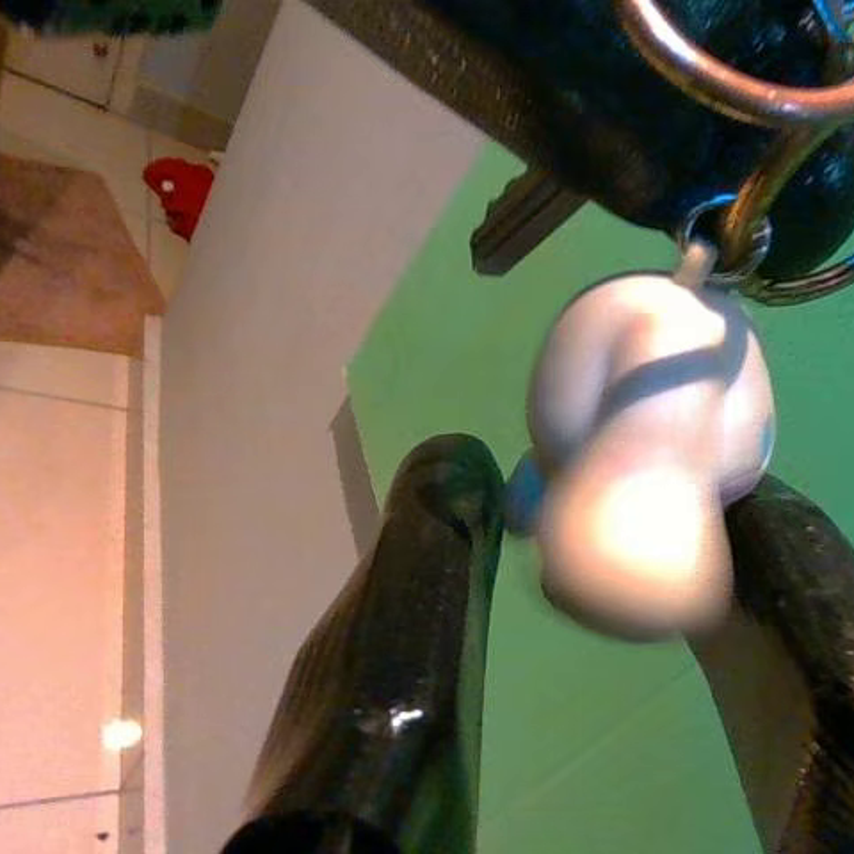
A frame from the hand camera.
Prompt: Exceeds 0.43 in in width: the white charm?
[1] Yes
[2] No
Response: [1]

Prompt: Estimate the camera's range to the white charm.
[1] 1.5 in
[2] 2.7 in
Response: [2]

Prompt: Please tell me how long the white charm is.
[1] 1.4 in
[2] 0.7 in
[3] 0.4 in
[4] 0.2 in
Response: [1]

